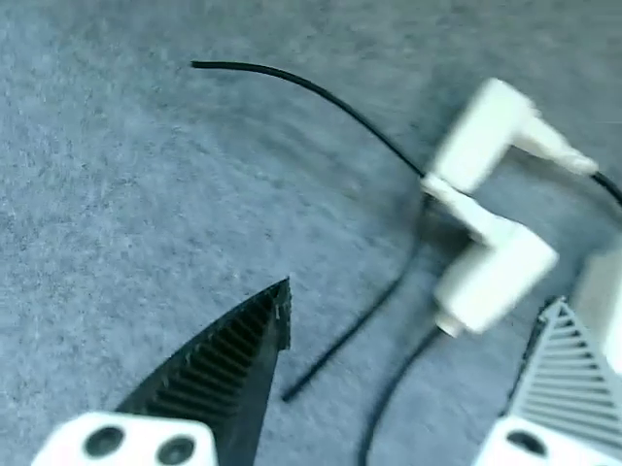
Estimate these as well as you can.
Compute the depth of pixel column 59, row 112 in camera coordinates.

Somewhere near 23.6 cm.

Compute the depth of pixel column 598, row 374 in camera coordinates.

Somewhere near 8.8 cm.

Compute the depth of pixel column 385, row 272 in camera coordinates.

Somewhere near 21.2 cm.

Compute the depth of pixel column 437, row 141 in camera coordinates.

Somewhere near 21.4 cm.

Compute the depth of pixel column 290, row 137 in camera coordinates.

Somewhere near 22.2 cm.

Compute the depth of pixel column 186, row 380 in camera coordinates.

Somewhere near 8.9 cm.

